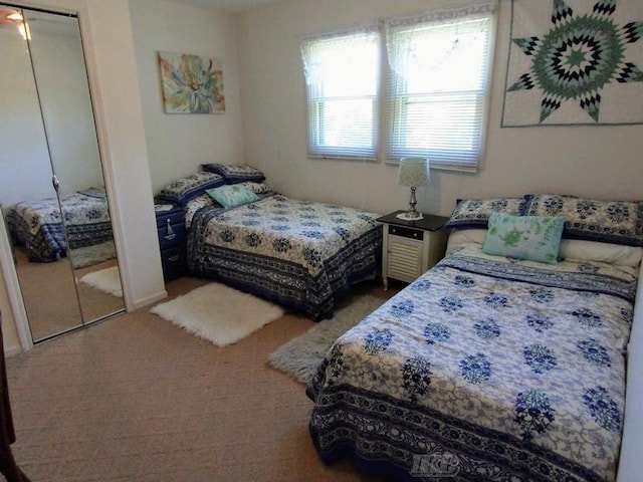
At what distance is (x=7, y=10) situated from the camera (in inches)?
90.3

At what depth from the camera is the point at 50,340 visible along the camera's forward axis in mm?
2686

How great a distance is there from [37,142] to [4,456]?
79.9 inches

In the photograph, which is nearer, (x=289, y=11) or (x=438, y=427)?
(x=438, y=427)

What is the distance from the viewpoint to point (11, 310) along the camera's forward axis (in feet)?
8.12

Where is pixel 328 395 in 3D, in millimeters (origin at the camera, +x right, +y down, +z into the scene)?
(28, 660, 1671)

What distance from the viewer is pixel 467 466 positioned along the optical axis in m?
1.37

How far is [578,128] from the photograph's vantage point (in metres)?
2.66

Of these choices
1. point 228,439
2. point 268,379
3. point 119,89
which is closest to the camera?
point 228,439

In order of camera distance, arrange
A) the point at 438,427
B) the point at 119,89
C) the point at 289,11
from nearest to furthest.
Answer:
the point at 438,427
the point at 119,89
the point at 289,11

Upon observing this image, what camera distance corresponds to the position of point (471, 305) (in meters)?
1.95

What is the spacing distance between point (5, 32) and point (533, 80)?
11.1 ft

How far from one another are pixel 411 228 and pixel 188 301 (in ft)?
6.19

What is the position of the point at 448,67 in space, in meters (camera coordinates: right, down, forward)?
(1.00, -1.37, 3.08)

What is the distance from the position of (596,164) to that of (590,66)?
63 cm

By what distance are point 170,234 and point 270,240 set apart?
1.05 metres

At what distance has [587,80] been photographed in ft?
8.41

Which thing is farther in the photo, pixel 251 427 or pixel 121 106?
pixel 121 106

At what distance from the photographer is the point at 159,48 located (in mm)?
3670

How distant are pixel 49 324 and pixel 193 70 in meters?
2.68

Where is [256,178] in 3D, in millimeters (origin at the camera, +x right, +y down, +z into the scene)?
(-729, -706, 4387)

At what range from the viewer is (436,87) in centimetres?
318

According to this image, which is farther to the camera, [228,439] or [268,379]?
[268,379]
